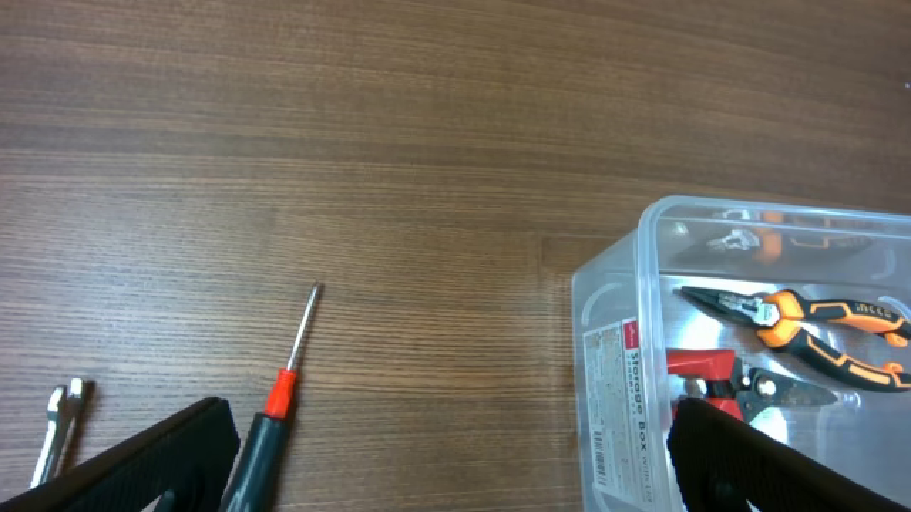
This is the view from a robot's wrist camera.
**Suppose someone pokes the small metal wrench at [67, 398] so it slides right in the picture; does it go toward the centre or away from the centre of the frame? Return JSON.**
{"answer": "toward the centre"}

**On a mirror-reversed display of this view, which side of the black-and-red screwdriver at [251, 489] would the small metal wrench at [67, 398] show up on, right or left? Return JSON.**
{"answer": "right"}

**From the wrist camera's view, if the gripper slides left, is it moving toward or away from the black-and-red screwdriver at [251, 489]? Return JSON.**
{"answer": "toward"}

